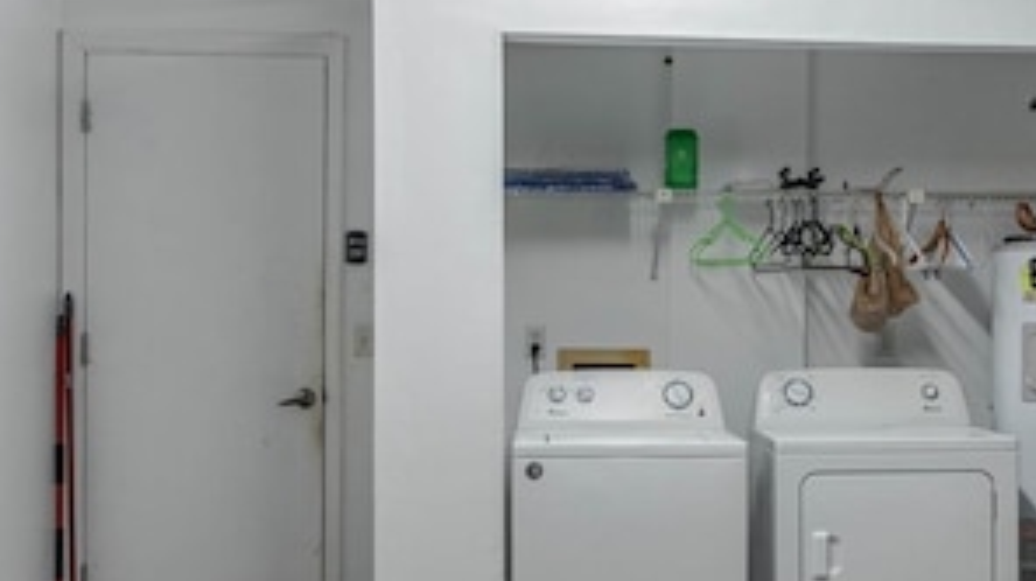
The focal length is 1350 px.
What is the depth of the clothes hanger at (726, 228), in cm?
486.3
